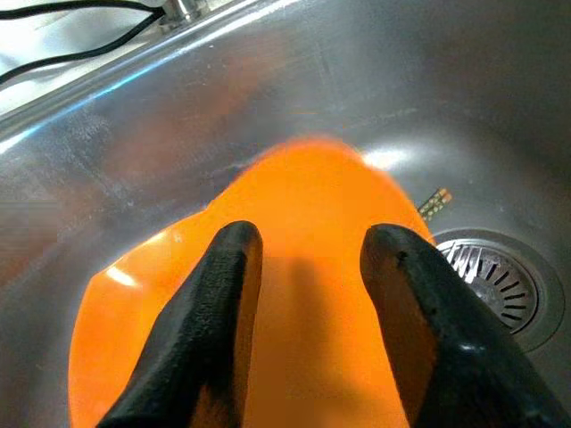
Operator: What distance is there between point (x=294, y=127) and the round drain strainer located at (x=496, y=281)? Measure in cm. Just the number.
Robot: 21.2
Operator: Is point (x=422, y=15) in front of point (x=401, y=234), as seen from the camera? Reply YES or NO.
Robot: NO
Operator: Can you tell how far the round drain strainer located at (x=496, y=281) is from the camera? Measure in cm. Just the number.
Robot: 27.3
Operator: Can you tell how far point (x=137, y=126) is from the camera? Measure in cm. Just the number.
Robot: 29.8
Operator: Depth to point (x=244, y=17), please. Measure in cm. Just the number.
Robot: 27.5
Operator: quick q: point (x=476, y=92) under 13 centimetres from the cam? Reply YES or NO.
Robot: NO
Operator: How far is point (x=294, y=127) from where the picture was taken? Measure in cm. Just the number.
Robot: 33.6
